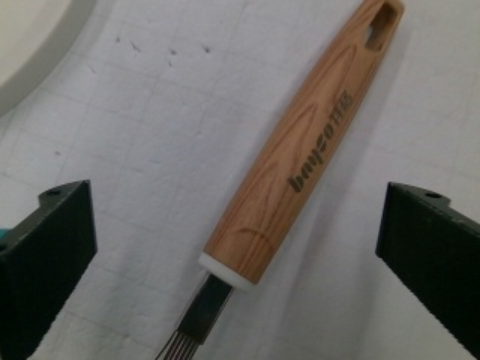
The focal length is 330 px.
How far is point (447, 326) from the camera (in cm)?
7.2
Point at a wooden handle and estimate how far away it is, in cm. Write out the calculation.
Pixel: (297, 150)
Edges: (279, 121), (332, 152)
Size in the image = sqrt((332 - 279)^2 + (152 - 121)^2) = 61 px
Physical size: about 2.1 cm
Distance = focal length * physical size / size in the image = 330 * 2.1 / 61 = 11.4 cm
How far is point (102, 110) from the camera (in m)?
0.14
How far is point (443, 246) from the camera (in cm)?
7.2
